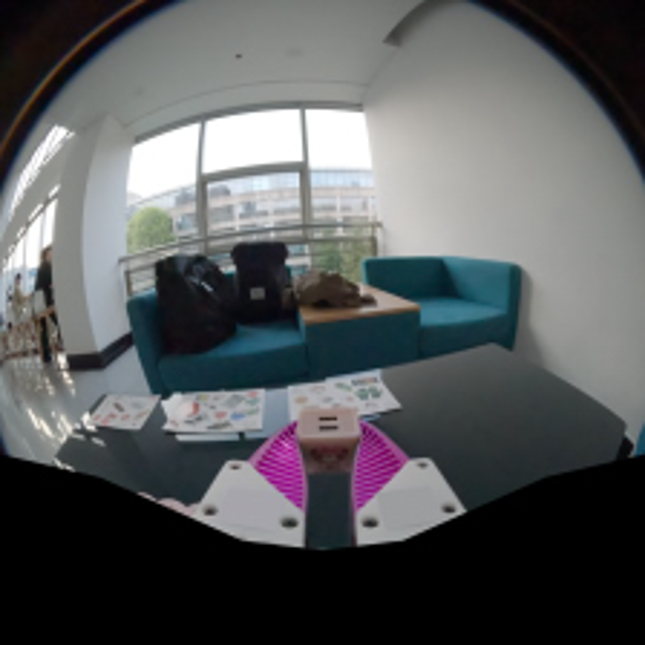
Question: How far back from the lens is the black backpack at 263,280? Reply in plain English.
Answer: The distance from the camera to the black backpack at 263,280 is 125.7 cm.

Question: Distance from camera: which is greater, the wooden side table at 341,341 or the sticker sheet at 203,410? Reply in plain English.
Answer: Of the wooden side table at 341,341 and the sticker sheet at 203,410, the one with the larger depth is the wooden side table.

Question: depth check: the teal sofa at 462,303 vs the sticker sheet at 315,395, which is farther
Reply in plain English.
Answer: Of the teal sofa at 462,303 and the sticker sheet at 315,395, the one farther from the camera is the teal sofa.

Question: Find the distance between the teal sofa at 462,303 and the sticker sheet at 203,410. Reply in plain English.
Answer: The 3D distance between the teal sofa at 462,303 and the sticker sheet at 203,410 comes to 140.9 cm.

